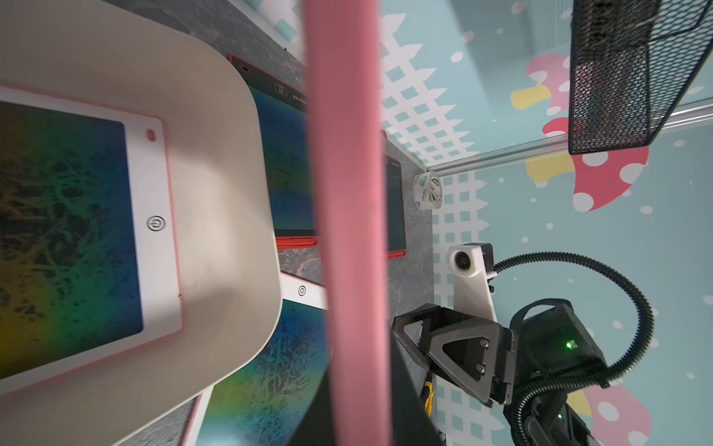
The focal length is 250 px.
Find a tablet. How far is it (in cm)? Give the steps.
Location: (90, 299)
Edge pixels: (90, 104), (90, 362)
Size in pixels = 362 - 104 = 258 px
True size ≈ 18.8 cm
Depth = focal length · true size / size in pixels = 250 · 18.8 / 258 = 18.2 cm
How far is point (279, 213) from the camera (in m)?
0.348
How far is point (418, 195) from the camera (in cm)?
74.6
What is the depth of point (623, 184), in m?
0.580
